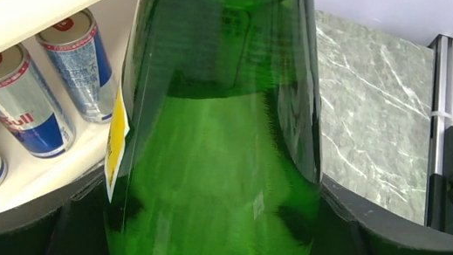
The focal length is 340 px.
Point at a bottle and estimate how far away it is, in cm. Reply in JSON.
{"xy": [214, 163], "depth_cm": 7.8}
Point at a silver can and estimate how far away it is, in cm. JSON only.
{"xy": [72, 43], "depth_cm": 28.8}
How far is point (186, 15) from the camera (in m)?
0.069
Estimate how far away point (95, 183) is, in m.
0.109
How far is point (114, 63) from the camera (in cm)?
44.2
